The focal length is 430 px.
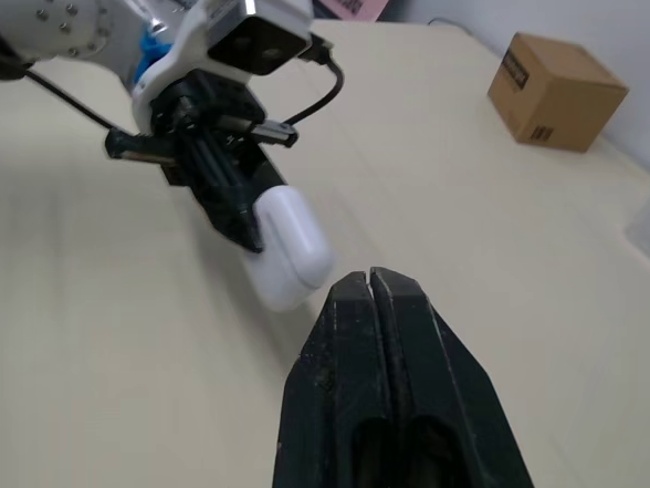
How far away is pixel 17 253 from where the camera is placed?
303 mm

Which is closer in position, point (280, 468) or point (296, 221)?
point (280, 468)

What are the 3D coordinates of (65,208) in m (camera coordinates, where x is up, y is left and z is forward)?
(0.027, 0.200, 0.335)

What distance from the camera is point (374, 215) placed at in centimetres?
39.7

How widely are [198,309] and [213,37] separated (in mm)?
168

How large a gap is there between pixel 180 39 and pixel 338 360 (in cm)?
22.0

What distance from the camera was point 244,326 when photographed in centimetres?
28.8

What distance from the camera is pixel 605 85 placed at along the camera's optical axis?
504 mm

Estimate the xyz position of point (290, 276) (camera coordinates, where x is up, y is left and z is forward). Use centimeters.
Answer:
(-1.5, 1.6, 20.4)

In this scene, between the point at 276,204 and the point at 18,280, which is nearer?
the point at 276,204

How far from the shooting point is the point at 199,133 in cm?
23.4

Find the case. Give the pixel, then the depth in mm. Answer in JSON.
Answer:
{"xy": [287, 257], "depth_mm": 203}

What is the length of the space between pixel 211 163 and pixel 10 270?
17.9 centimetres

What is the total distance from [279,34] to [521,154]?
16.42 inches

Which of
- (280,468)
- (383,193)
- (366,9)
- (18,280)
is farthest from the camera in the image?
(366,9)

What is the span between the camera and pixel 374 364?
64 mm

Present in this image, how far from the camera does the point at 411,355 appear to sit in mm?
64

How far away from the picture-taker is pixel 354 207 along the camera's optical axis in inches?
15.73
